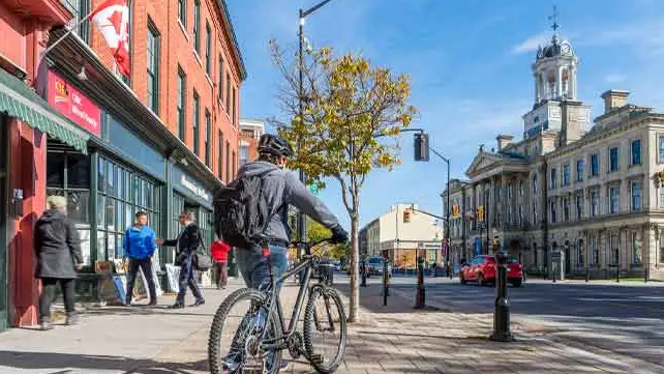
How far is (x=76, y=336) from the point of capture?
8388mm

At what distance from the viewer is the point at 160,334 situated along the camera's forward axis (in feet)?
29.2

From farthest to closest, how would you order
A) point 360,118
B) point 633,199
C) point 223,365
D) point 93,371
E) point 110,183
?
point 633,199
point 110,183
point 360,118
point 93,371
point 223,365

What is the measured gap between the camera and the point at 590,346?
28.6ft

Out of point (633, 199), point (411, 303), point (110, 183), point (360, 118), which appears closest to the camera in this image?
point (360, 118)

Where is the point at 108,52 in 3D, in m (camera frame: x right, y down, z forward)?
(-4.41, -2.65, 13.87)

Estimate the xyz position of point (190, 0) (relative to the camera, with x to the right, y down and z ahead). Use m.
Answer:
(-4.62, -6.10, 22.97)

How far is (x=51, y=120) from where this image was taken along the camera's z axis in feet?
28.2

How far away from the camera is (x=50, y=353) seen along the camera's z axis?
6907mm

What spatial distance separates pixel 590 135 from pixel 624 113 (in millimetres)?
4115

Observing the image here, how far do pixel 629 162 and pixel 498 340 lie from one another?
5454 centimetres

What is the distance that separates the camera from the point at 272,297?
5.06 meters

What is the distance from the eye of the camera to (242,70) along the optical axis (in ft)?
131

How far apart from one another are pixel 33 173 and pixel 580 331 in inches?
326

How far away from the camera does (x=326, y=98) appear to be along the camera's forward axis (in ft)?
37.5

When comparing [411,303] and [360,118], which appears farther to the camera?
[411,303]

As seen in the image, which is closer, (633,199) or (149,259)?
(149,259)

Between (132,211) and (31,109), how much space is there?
8.46 metres

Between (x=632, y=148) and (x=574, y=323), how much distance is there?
50461 millimetres

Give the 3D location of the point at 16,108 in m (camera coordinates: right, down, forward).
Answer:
(-3.43, -0.85, 7.66)

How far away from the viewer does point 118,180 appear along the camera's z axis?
14.8 metres

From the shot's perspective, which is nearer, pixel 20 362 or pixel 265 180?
pixel 265 180

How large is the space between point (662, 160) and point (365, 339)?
5381 centimetres
